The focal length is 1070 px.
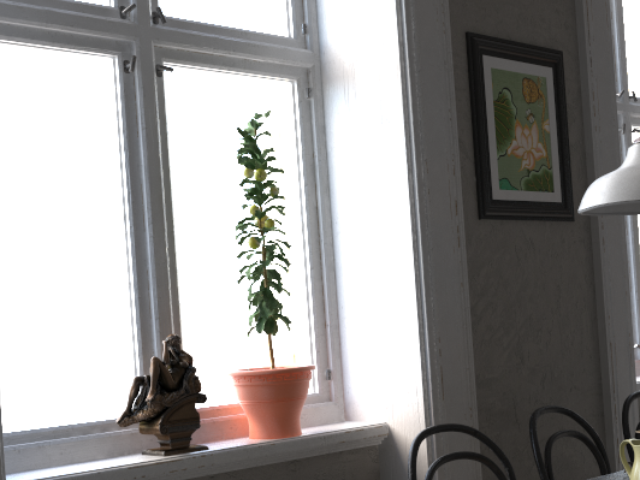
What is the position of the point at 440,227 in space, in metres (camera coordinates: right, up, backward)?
(0.38, 0.04, -3.33)

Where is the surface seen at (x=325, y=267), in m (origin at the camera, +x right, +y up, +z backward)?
(0.02, -0.09, -3.54)

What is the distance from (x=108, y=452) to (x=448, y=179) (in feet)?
4.36

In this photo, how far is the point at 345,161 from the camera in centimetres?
351

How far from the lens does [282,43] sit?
11.6ft

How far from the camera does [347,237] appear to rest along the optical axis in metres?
3.50

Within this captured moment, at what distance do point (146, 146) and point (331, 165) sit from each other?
2.27 ft

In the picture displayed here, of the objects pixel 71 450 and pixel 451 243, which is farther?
pixel 451 243

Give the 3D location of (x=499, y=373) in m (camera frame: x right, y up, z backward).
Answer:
(0.60, -0.44, -3.49)

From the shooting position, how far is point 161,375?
292 centimetres

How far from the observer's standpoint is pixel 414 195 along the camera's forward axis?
10.8 feet

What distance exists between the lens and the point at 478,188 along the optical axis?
11.5 feet

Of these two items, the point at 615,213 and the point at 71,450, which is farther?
the point at 71,450

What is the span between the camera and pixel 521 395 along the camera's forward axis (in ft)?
11.7

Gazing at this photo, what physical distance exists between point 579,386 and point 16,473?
2006 millimetres

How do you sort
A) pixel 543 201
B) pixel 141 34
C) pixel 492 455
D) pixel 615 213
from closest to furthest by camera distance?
pixel 615 213 < pixel 141 34 < pixel 492 455 < pixel 543 201

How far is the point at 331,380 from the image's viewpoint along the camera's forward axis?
3512mm

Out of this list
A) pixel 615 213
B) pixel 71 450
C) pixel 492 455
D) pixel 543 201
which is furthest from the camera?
pixel 543 201

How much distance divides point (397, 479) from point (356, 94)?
124 centimetres

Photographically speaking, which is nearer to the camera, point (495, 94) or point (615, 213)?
point (615, 213)

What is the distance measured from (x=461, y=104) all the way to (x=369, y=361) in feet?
2.92

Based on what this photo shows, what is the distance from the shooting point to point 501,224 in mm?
3571

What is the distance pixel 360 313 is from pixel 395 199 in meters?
0.40
